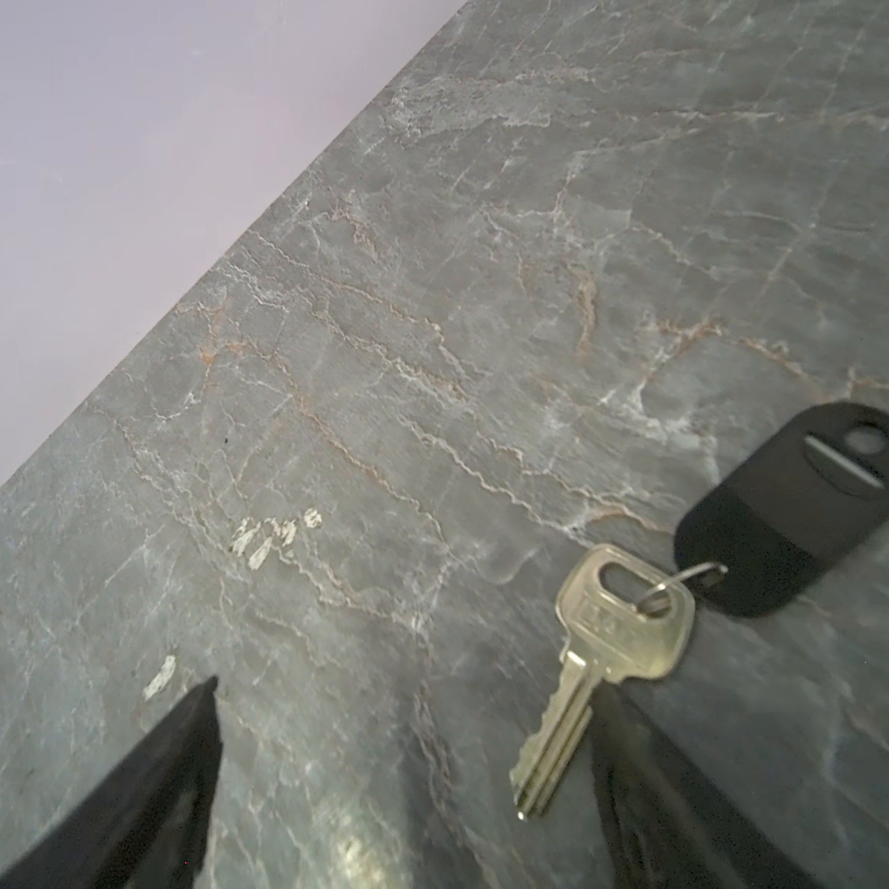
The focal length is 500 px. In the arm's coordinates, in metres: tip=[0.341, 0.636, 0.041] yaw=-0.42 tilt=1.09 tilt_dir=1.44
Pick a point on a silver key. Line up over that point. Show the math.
Silver key: at (620, 623)
Going straight down, the gripper lands at: (449, 718)
Gap right in the image ≈ 0.040 m
Gap up in the image ≈ 0.015 m
Image right, in the arm's axes = (cos(yaw), sin(yaw)) = (cos(-0.42), sin(-0.42)) = (0.913, -0.408)
Image up, in the arm's axes = (-sin(yaw), cos(yaw)) = (0.408, 0.913)
Move = gap right × image right + gap up × image up = 0.040 × (0.913, -0.408) + 0.015 × (0.408, 0.913) = (0.043, -0.003) m
New position = tip + move = (0.341, 0.636) + (0.043, -0.003) = (0.384, 0.633) m
Length of the move = √(0.043² + (-0.003)²) = 0.043 m
Lined up before the move (within 0.02 m)? 0.043 ≥ 0.02, so no
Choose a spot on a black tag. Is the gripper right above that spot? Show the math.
Black tag: at (800, 508)
Going straight down, the gripper lands at: (449, 718)
Gap right in the image ≈ 0.077 m
Gap up in the image ≈ 0.031 m
Image right, in the arm's axes = (cos(yaw), sin(yaw)) = (cos(-0.42), sin(-0.42)) = (0.913, -0.408)
Image up, in the arm's axes = (-sin(yaw), cos(yaw)) = (0.408, 0.913)
Move = gap right × image right + gap up × image up = 0.077 × (0.913, -0.408) + 0.031 × (0.408, 0.913) = (0.083, -0.003) m
New position = tip + move = (0.341, 0.636) + (0.083, -0.003) = (0.424, 0.633) m
Length of the move = √(0.083² + (-0.003)²) = 0.083 m
Lined up (within 0.02 m)? 0.083 ≥ 0.02, so no
